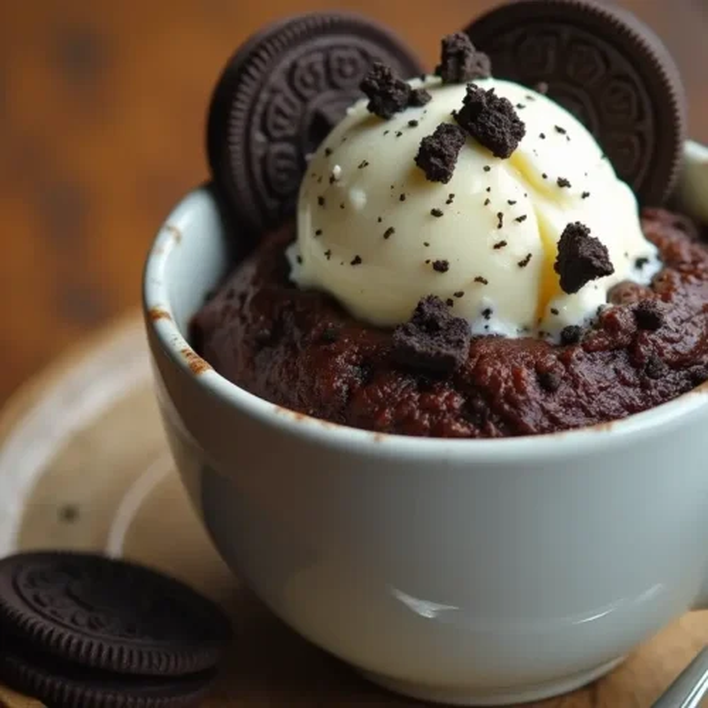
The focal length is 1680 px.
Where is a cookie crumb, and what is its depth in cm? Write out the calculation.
Location: (432, 339)
Edges: (392, 346), (469, 333)
Apparent span = √((469 − 392)² + (346 − 333)²) = 78 px
Physical span ≈ 1.2 cm
Depth = focal length × physical span ÷ apparent span = 1680 × 1.2 ÷ 78 = 25.8 cm
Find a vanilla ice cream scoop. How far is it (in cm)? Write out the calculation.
Location: (465, 218)
Edges: (298, 213), (640, 227)
Apparent span = √((640 − 298)² + (227 − 213)²) = 342 px
Physical span ≈ 5.5 cm
Depth = focal length × physical span ÷ apparent span = 1680 × 5.5 ÷ 342 = 27.0 cm
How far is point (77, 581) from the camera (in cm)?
29.3
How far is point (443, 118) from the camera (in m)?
0.27
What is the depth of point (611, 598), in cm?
25.2
